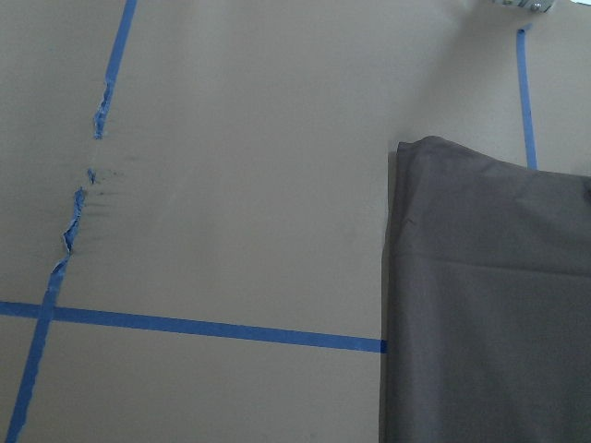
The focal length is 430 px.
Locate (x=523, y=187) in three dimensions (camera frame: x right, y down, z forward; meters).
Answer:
(0.213, -0.034, 0.403)

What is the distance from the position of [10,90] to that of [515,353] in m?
0.47

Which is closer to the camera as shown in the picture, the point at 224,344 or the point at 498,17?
the point at 224,344

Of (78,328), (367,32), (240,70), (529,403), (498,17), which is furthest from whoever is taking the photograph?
(498,17)

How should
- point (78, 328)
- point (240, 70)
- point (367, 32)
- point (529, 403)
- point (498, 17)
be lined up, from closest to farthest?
1. point (78, 328)
2. point (529, 403)
3. point (240, 70)
4. point (367, 32)
5. point (498, 17)

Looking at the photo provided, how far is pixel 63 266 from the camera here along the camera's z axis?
1.065 feet

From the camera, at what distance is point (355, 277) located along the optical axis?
35.4 cm

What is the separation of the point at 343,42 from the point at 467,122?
0.15 metres

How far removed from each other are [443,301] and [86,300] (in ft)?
0.92

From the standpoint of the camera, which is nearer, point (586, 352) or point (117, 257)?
point (117, 257)

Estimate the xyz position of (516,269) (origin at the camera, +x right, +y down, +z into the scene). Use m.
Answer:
(0.192, 0.040, 0.374)

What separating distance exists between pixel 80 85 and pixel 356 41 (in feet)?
0.86

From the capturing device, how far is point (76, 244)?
33.1cm

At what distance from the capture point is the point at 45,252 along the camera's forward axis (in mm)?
326

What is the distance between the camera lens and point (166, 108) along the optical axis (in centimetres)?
37.8

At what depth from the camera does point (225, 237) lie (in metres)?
0.35

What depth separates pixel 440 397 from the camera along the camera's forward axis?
327 mm

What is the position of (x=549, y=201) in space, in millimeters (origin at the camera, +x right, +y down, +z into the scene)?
(238, -21, 403)

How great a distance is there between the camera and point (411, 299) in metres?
0.35

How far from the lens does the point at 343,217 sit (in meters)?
0.37

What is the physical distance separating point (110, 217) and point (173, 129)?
9.2cm

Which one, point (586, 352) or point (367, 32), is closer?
point (586, 352)

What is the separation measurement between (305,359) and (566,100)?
379mm
